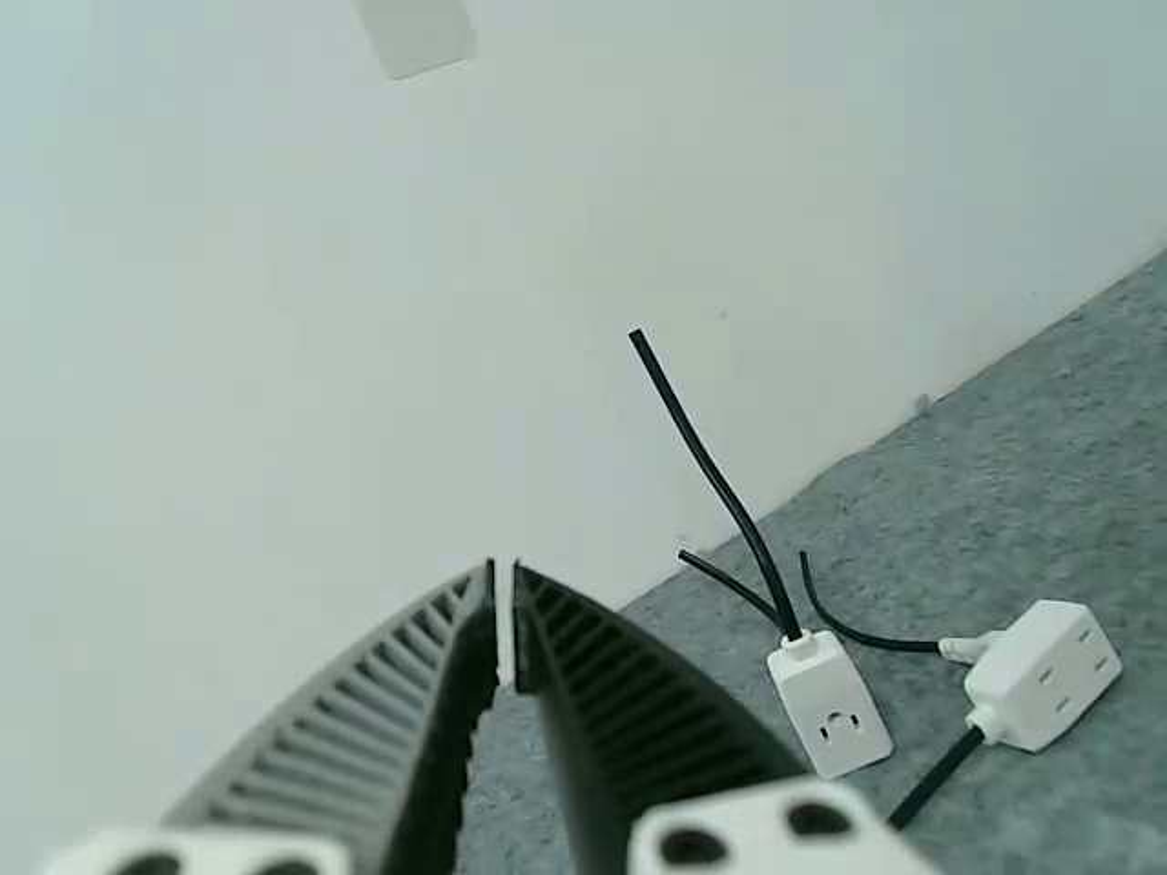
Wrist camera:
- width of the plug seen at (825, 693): 3.0 cm.
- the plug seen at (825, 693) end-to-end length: 5.3 cm.
